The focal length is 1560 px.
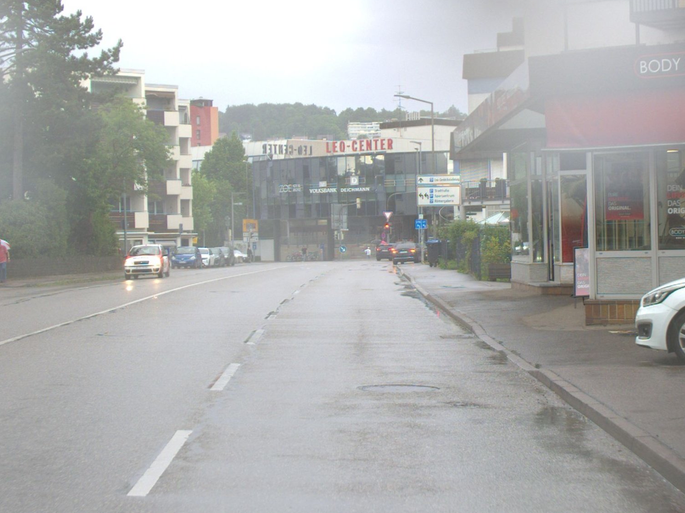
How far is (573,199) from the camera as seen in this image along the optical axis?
100 ft

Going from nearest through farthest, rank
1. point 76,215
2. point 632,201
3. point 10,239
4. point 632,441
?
point 632,441 < point 632,201 < point 10,239 < point 76,215

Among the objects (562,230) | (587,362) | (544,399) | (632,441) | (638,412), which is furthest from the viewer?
(562,230)

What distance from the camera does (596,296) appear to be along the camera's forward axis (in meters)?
26.1

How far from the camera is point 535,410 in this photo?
43.4 feet

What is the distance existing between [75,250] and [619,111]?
51.8 metres

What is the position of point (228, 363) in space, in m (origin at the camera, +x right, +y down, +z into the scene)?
(-1.32, 1.22, 18.03)

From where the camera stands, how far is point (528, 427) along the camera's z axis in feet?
39.8

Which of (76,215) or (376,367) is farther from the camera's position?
(76,215)

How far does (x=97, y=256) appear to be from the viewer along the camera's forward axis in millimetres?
75640

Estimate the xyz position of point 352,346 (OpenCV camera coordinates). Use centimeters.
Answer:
(14, 118, 2071)

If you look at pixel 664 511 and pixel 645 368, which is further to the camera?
pixel 645 368

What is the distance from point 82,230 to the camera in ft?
234

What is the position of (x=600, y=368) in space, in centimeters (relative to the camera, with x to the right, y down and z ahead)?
(276, 119, 1671)

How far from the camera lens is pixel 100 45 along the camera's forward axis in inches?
2732

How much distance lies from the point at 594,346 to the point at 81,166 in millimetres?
55525

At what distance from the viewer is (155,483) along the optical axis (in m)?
9.56

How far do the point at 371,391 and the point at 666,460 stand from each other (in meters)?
5.61

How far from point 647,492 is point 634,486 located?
0.58 ft

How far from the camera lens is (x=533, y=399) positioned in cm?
1404

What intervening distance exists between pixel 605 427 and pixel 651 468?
186cm

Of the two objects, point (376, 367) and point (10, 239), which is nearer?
point (376, 367)

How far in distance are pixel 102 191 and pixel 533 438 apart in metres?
62.4
